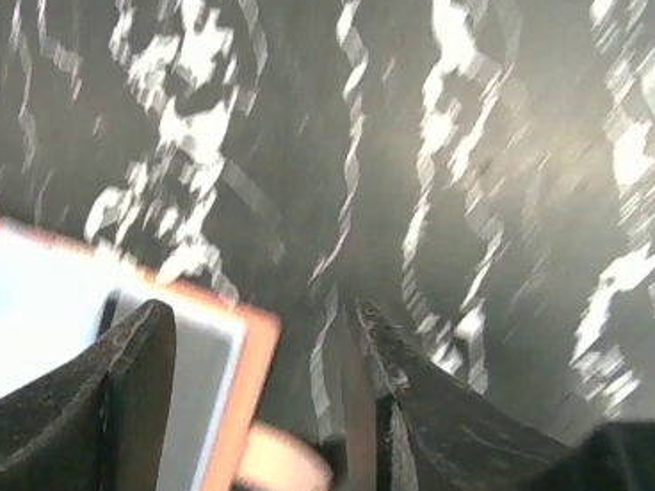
**Question:** camera to the spot at (x=638, y=13) distance pls
Answer in centimetres. Round it.
**Answer:** 26 cm

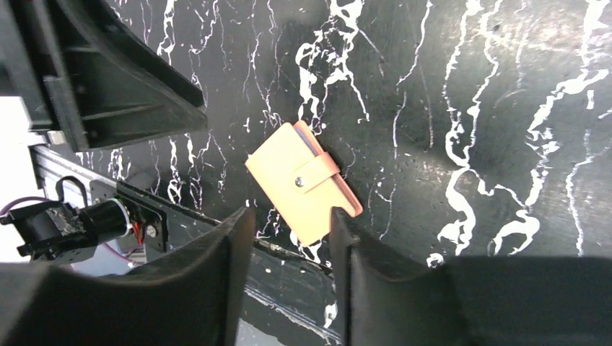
**Question:** camera to the spot at (x=293, y=40) distance pls
Answer in centimetres. Round it.
**Answer:** 28 cm

